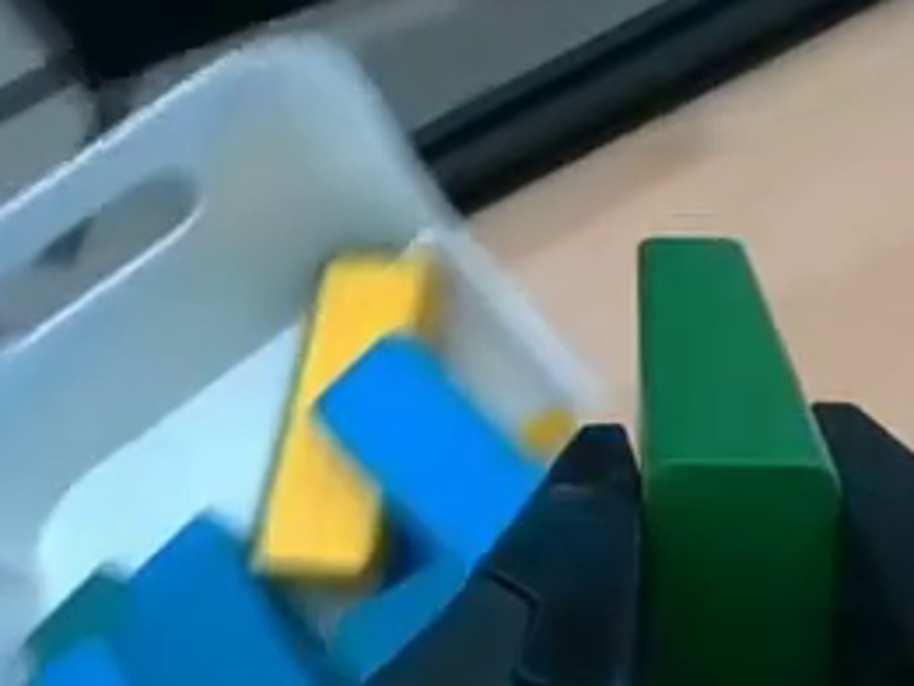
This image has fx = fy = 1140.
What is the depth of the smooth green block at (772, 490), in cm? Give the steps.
True size ≈ 1.5 cm
Opposite edges: (642, 490), (845, 490)
Size in the image = 845 − 642 = 203 px
Distance from the camera = focal length × true size / size in the image = 1140 × 1.5 / 203 = 8.4 cm
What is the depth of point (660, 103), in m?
0.304
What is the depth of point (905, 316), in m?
0.266
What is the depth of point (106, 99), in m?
1.486
